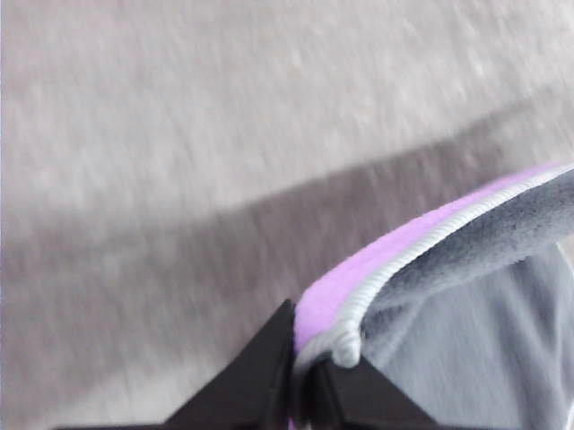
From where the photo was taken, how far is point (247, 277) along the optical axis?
0.17 m

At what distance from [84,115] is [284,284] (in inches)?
4.10

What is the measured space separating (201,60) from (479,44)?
7.32 inches

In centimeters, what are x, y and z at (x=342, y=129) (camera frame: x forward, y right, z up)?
(20.6, 2.2, 4.3)

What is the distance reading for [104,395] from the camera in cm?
14.3

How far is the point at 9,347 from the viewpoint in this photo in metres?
0.13

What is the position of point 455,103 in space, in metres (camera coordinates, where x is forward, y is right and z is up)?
(0.246, 0.094, 0.067)

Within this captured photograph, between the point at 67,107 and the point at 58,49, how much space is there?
0.076 ft

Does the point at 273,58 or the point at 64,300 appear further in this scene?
the point at 273,58

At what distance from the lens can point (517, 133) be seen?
26.7 centimetres

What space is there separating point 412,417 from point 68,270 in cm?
12.6

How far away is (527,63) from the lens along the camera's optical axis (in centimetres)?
28.5

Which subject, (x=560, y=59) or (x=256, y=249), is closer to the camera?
(x=256, y=249)

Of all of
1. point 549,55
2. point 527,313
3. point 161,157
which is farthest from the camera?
point 549,55

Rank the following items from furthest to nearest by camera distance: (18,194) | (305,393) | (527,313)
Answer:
(527,313) → (18,194) → (305,393)

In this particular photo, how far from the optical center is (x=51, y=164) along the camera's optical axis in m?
0.15

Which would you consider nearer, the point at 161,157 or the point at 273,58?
the point at 161,157

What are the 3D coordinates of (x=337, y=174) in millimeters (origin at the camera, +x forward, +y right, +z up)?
(200, 19, 20)

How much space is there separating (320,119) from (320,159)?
2.1cm

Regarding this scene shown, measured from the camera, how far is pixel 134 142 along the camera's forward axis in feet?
0.53

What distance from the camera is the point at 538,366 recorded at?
209 mm

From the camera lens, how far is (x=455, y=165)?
237 mm

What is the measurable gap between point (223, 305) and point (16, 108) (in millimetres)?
105
